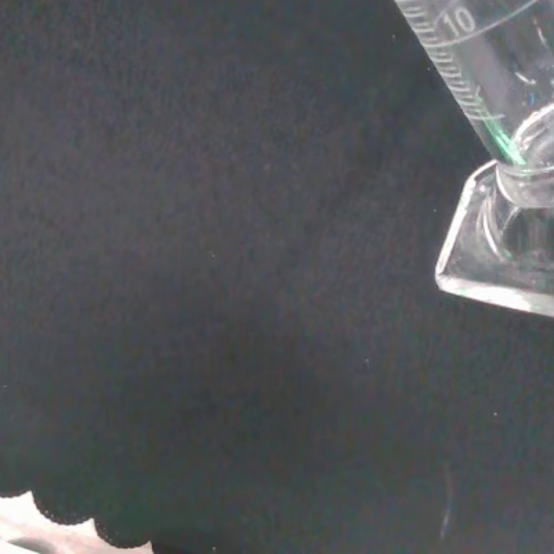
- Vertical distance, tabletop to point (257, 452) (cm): 0.0
